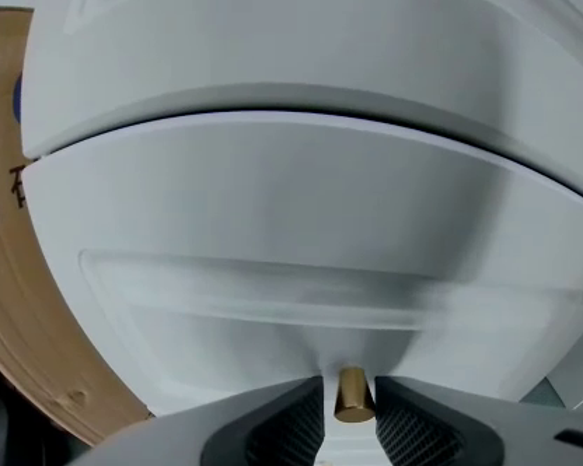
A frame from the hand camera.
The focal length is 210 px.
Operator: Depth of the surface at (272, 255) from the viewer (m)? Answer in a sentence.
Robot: It's about 0.088 m away.
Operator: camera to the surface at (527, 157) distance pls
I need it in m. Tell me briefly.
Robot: Looks like 0.052 m.
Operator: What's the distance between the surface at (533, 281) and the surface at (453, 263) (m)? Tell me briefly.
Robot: Around 0.060 m.
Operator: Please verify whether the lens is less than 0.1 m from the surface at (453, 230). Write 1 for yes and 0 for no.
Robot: 1
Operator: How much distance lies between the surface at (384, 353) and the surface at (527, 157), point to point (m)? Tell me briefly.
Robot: Just about 0.117 m.
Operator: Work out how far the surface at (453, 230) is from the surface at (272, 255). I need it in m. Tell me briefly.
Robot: 0.075 m
